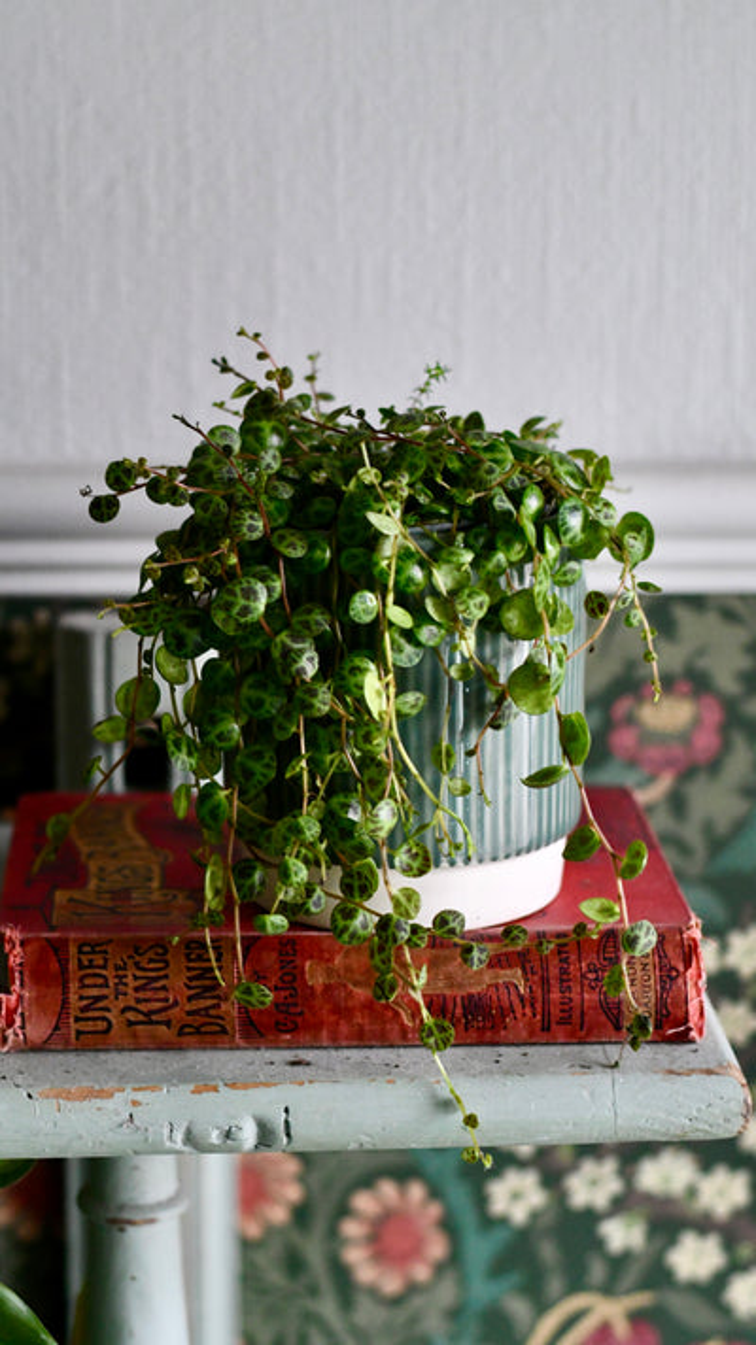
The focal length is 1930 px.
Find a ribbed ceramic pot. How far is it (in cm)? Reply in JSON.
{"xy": [503, 766], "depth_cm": 56.5}
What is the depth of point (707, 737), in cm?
81.3
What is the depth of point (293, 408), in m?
0.590
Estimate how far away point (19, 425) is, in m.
0.774
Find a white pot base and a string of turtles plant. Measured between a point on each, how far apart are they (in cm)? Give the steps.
White pot base: at (475, 888), depth ≈ 56.8 cm
String of turtles plant: at (339, 641), depth ≈ 54.3 cm
Offset across the image ≈ 8.2 cm
Depth offset = 56.8 - 54.3 = 2.5 cm
Distance = √(offset across the image² + depth offset²) = √(8.2² + 2.5²) = 8.6 cm
